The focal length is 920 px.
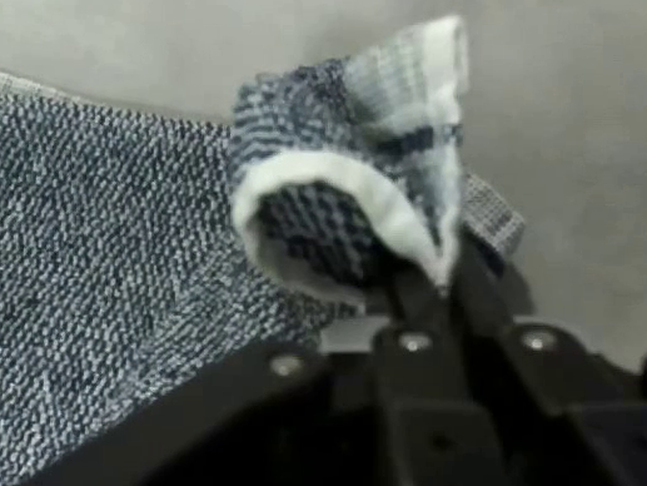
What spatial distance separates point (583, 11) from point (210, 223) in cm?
13.7

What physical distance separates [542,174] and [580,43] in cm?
4.5

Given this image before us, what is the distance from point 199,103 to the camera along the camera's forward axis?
308mm

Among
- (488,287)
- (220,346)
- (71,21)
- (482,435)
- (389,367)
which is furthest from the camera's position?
(71,21)

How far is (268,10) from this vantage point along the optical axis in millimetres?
310

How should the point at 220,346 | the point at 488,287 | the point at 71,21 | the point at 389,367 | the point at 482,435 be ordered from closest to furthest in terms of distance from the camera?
1. the point at 482,435
2. the point at 389,367
3. the point at 488,287
4. the point at 220,346
5. the point at 71,21

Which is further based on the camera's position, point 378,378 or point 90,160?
point 90,160

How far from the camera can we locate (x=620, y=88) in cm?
29.3

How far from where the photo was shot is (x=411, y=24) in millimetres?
304

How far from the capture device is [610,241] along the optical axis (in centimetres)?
28.6

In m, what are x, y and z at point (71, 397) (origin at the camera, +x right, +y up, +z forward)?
(-0.080, -0.049, 0.288)

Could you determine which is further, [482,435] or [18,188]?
[18,188]

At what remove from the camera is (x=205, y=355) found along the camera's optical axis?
0.281 meters

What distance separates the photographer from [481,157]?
11.59 inches

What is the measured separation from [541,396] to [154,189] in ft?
0.641

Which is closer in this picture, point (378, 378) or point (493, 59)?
point (378, 378)

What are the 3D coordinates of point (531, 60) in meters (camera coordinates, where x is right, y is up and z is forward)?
(0.066, 0.059, 0.297)

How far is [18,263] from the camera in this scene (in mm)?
295

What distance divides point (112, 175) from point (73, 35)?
6.0cm

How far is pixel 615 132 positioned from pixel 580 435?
0.205 metres

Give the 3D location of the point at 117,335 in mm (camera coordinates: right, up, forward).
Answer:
(-65, -29, 288)

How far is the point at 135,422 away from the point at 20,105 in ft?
0.708

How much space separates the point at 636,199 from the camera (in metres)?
0.287
